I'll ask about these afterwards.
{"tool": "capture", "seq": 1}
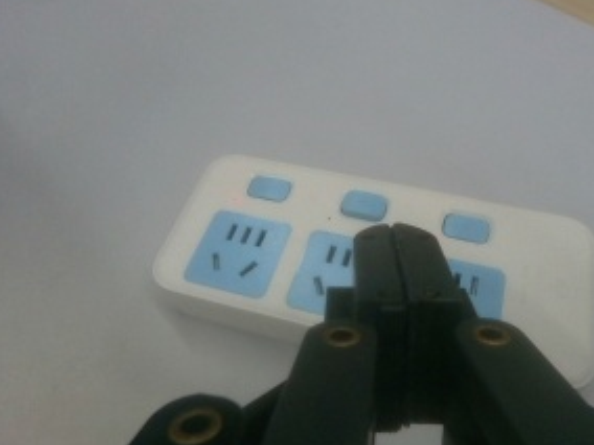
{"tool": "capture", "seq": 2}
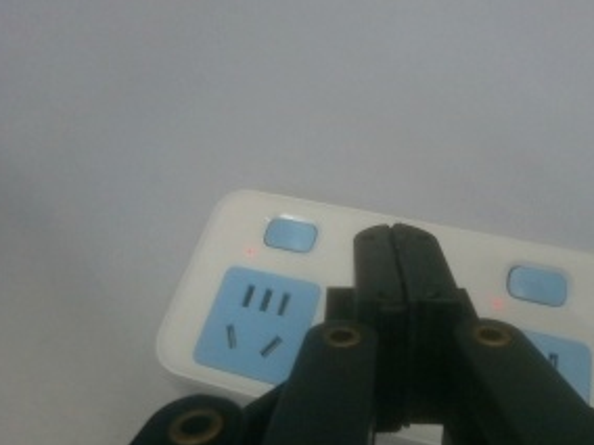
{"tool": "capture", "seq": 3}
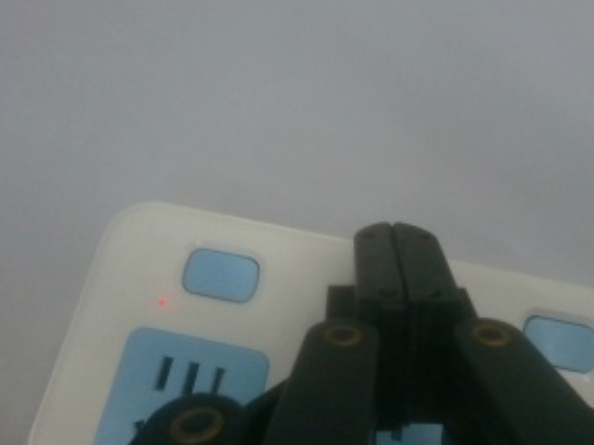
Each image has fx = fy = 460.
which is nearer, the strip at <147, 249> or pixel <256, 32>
the strip at <147, 249>
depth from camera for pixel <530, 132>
151 mm
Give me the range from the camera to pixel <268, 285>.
112 mm
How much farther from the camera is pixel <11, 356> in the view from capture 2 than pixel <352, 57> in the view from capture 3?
28 mm
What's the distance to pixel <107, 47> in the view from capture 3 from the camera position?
172 mm
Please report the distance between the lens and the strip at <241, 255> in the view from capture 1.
182 mm
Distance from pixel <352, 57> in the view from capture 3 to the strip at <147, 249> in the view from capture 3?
99 mm
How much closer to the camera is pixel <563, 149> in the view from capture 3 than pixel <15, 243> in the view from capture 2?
71 mm
